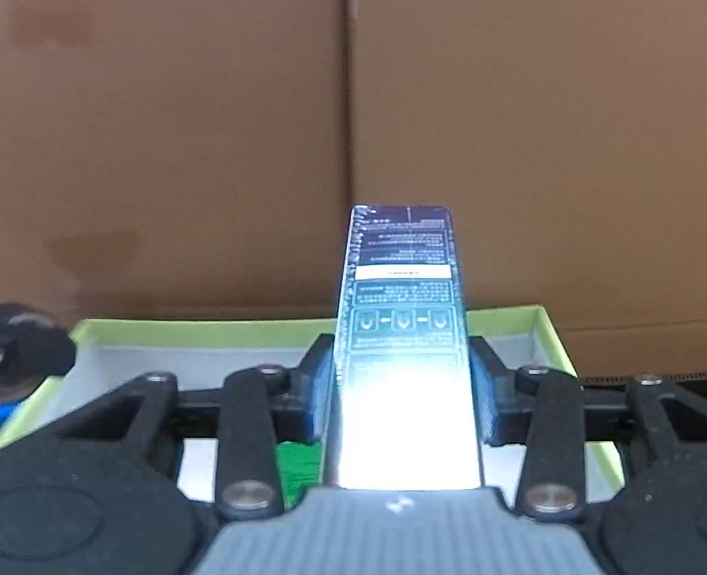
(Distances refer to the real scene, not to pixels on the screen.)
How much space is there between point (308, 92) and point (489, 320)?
17.0 cm

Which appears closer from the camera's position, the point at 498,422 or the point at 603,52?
the point at 498,422

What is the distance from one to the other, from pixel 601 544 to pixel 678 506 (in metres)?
0.011

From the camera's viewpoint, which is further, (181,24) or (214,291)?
(214,291)

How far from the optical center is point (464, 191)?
0.290 meters

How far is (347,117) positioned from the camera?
27.6 cm

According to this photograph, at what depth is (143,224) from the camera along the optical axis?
1.013 ft

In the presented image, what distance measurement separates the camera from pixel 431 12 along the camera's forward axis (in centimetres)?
24.2

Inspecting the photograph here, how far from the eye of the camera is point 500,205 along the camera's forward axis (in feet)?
0.964

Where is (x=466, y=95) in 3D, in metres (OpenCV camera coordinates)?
(0.061, -0.105, 0.263)

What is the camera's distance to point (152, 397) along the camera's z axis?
84mm

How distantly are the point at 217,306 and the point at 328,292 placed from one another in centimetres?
7.6

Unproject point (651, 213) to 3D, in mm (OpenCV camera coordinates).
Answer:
(194, -44, 291)

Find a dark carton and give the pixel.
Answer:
[403,320]

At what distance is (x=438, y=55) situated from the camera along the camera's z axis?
0.254 meters

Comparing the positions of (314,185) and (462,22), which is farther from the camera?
(314,185)

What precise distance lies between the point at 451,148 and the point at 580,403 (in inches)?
8.74

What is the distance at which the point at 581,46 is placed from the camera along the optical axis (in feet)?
0.803
